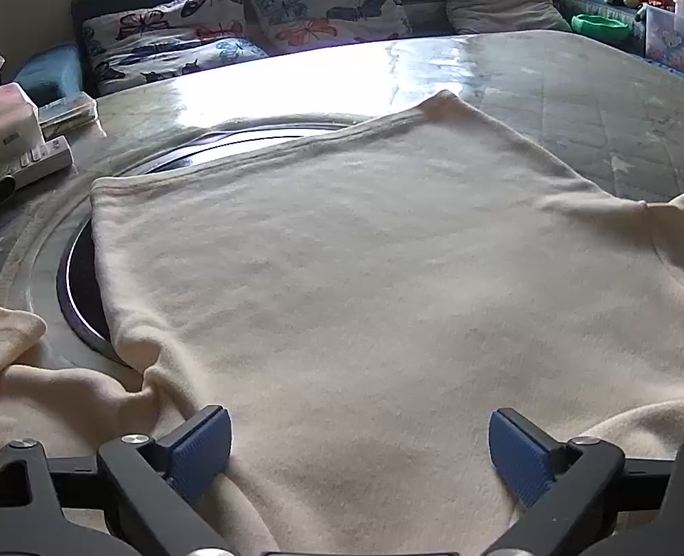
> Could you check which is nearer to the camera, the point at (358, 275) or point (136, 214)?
the point at (358, 275)
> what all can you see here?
A cream garment on a covered table, a remote and other items at the left, patterned cushions, a green container and the gripper's two fingers.
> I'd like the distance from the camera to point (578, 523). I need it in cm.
~7 centimeters
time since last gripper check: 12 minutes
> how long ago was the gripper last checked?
The gripper was last checked 12 minutes ago.
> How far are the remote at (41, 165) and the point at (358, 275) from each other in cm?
~28 centimeters
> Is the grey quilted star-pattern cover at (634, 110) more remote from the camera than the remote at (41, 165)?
yep
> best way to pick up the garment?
Pinch a hem corner and lift gently.
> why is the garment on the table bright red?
It isn't red, it's cream.
